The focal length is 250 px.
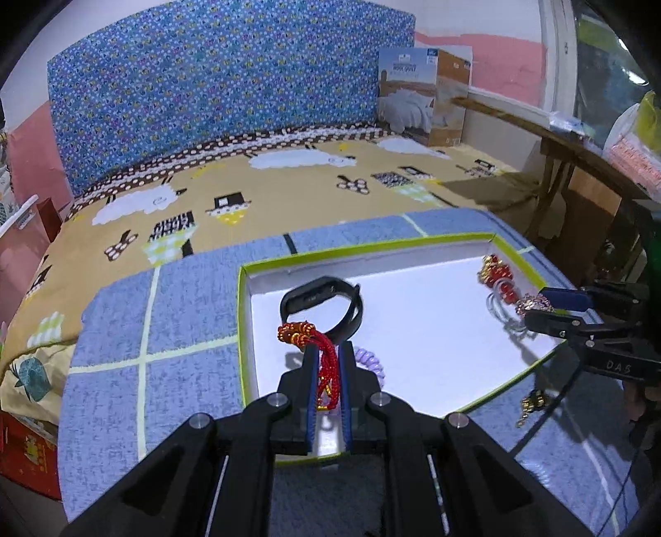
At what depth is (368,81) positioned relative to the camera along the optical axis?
1.030 m

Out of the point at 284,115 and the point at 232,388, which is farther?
the point at 284,115

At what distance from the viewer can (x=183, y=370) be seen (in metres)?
0.160

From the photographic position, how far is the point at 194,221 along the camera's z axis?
0.451 m

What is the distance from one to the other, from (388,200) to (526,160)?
94.9 centimetres

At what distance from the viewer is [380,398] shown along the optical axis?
0.073 m

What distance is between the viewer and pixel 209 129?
903 millimetres

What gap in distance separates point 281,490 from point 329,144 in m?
1.050

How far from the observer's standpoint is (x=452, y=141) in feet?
3.385

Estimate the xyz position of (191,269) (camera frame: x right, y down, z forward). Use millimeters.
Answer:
(-143, -15, 241)

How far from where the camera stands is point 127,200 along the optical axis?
581 millimetres

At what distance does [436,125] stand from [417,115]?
0.098m

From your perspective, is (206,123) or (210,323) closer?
(210,323)

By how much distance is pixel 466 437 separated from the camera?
0.053m

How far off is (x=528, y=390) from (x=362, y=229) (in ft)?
0.792

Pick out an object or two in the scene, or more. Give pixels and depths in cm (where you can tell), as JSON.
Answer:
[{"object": "red bead bracelet", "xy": [496, 271]}, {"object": "purple coil hair tie", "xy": [370, 359]}, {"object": "red beaded bracelet", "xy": [326, 364]}, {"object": "wooden table", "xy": [578, 157]}, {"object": "patterned bedsheet", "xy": [289, 186], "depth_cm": 57.3}, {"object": "blue headboard", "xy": [227, 95], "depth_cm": 83.5}]

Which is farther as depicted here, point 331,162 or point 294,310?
point 331,162

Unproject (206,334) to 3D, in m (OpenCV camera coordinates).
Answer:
(-0.097, 0.040, 0.185)
